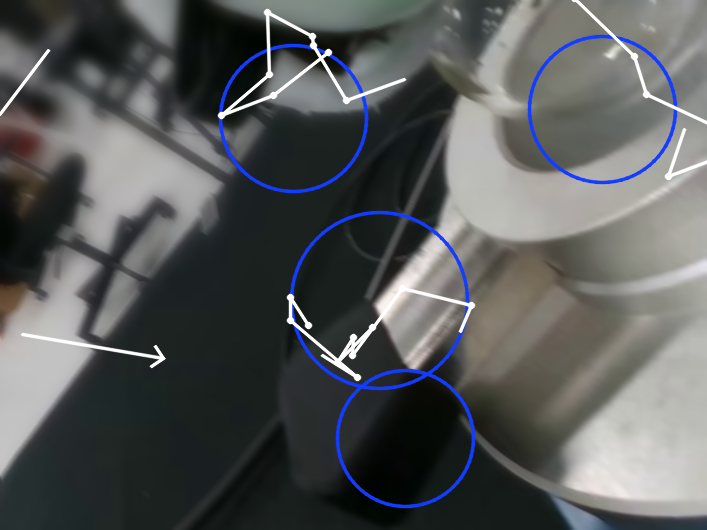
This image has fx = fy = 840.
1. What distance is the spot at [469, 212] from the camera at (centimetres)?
15.5
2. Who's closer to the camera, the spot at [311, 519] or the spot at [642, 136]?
spot at [642, 136]
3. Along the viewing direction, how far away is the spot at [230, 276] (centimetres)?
55.2
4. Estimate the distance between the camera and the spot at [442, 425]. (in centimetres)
15.7
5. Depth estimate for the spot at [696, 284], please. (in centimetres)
13.7
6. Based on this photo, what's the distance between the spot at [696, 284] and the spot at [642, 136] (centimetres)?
2.5
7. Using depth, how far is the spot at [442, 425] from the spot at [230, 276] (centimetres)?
40.7
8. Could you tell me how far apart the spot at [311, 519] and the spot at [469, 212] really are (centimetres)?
23.1
